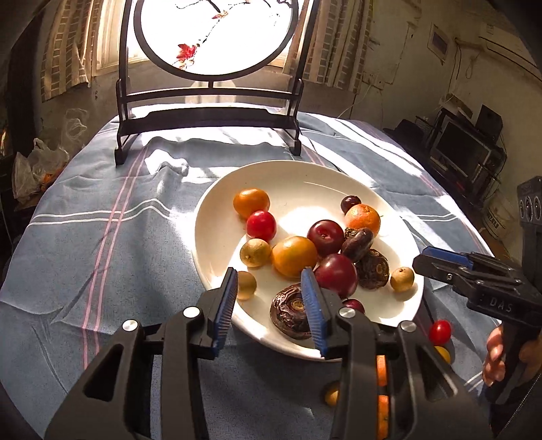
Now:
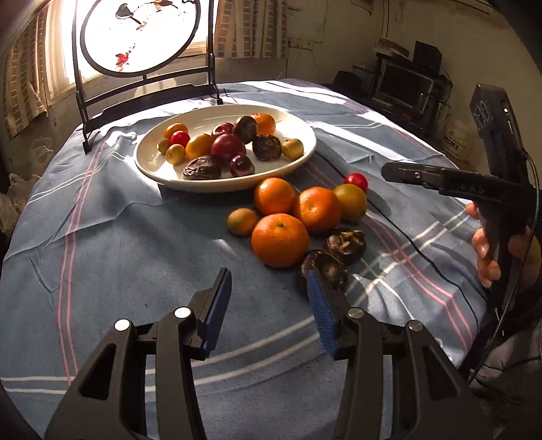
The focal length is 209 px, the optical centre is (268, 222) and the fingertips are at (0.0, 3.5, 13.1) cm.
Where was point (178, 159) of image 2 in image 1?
[259, 264]
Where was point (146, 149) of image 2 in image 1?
[207, 218]
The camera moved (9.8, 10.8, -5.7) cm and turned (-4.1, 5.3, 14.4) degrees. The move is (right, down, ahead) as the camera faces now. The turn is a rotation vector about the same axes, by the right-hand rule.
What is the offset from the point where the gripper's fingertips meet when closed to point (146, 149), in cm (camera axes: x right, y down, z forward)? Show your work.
Same point in image 1: (207, 218)
Lens distortion: too large to triangulate
Estimated depth ≈ 25.0 cm
Right of the camera ≈ -17.6 cm
Down from the camera ≈ -10.6 cm
From the fingertips = (right, down, depth) − fingertips = (-17.6, -10.6, 25.0) − (0.0, 3.5, 13.1) = (-17.6, -14.1, 11.9) cm
Would closing now pinch that exact spot? no
